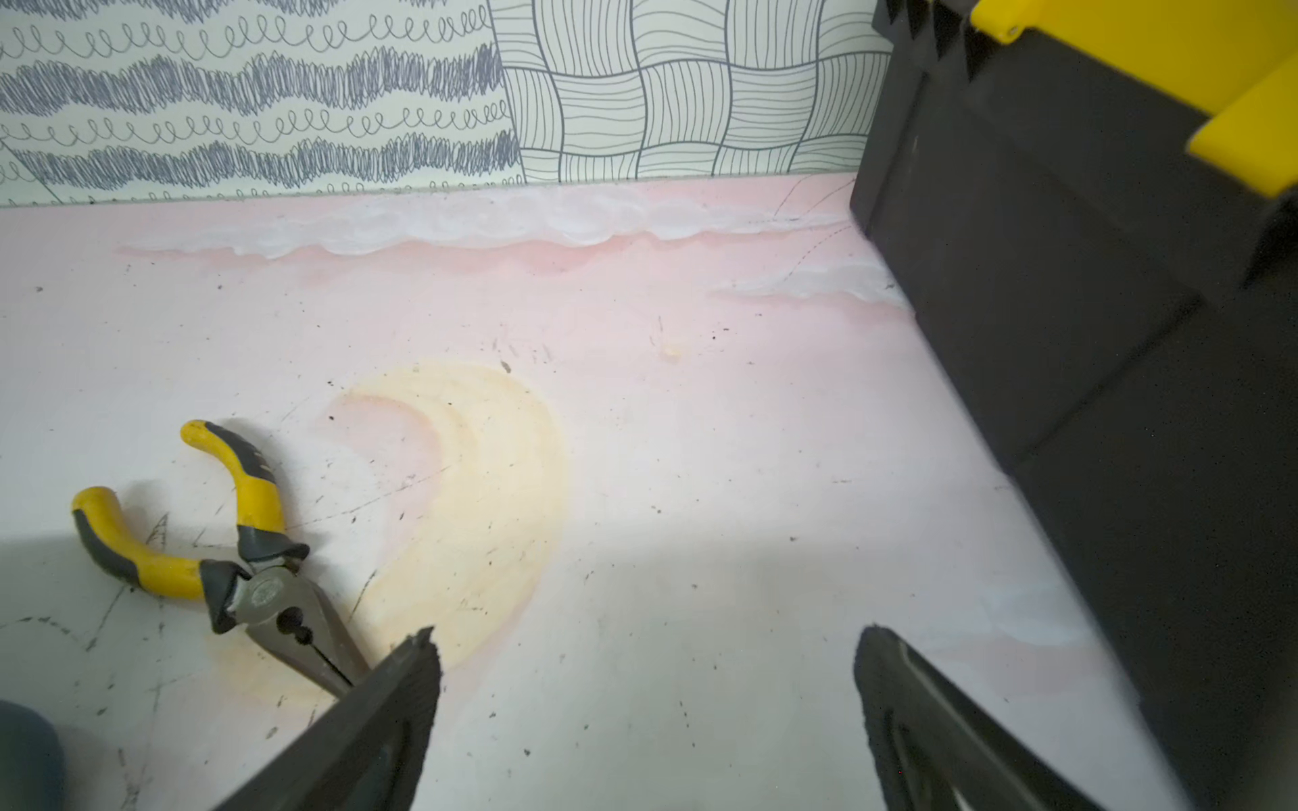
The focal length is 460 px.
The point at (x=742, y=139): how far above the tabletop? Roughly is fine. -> Its height is 28 millimeters.
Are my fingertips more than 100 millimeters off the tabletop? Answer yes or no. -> No.
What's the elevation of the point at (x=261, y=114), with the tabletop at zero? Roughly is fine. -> It's 56 millimeters up.
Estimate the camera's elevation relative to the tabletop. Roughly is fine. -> It's 176 millimeters up.
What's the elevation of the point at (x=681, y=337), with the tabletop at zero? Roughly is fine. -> It's 0 millimeters up.
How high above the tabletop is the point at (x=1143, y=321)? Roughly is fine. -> Its height is 87 millimeters.
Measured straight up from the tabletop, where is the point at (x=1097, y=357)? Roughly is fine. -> It's 69 millimeters up.
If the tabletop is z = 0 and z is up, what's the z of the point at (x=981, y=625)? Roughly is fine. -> Its height is 0 millimeters.
